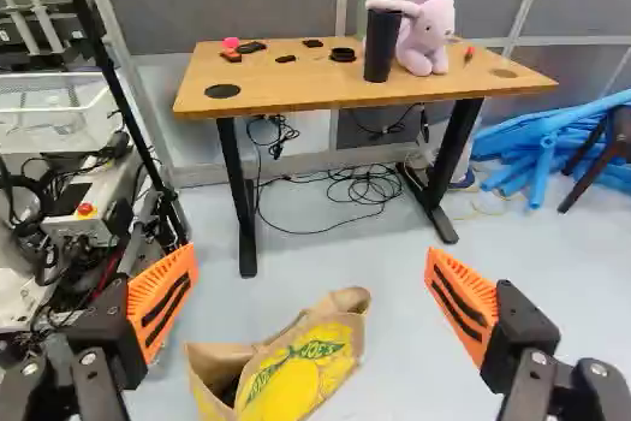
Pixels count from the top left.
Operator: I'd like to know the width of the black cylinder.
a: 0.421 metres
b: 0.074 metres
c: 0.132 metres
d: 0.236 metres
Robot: b
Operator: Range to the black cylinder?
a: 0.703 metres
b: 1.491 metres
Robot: a
